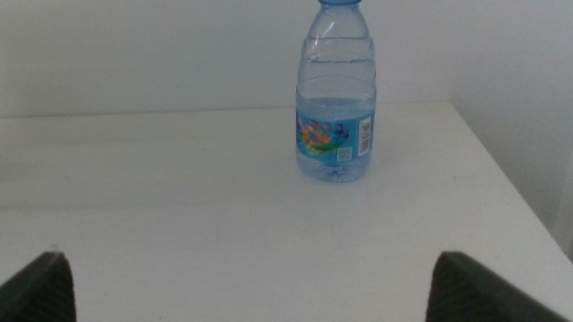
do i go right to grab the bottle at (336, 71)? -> yes
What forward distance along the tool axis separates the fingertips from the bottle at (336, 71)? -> 0.351 metres along the approach axis.
